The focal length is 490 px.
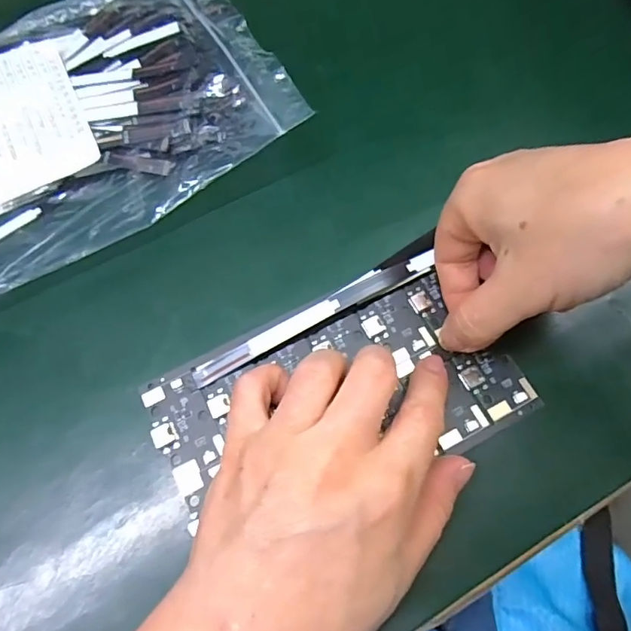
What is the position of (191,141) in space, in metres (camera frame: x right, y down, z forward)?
(-0.053, -0.074, 0.209)

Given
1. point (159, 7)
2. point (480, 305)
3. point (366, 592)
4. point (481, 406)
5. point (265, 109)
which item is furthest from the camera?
point (159, 7)

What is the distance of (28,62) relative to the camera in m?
0.227

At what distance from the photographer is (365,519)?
133 millimetres

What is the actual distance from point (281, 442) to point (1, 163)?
180 mm

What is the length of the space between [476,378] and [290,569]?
98mm

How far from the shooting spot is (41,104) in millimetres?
223

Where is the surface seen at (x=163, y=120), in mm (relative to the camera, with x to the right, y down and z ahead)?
(-67, -86, 216)

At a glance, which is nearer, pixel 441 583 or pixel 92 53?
pixel 441 583

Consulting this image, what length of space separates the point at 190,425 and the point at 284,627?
0.077m

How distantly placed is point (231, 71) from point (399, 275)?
0.113m

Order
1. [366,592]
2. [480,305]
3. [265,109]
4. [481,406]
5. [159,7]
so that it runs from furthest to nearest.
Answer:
[159,7] → [265,109] → [481,406] → [480,305] → [366,592]

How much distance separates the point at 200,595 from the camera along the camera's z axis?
0.133 metres

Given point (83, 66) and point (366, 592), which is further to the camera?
point (83, 66)

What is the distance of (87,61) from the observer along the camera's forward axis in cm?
23.1

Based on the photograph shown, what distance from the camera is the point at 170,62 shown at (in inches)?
8.78

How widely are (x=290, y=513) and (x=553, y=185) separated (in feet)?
0.385

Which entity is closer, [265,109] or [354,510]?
[354,510]

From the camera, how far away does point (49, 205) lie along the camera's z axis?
0.705 feet

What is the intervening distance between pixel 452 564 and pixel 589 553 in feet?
0.861

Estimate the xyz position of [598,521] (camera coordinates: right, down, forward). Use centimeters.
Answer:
(21.9, 16.0, 37.9)

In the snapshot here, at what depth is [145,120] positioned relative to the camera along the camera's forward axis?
8.63 inches

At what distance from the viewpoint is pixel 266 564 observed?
132 millimetres
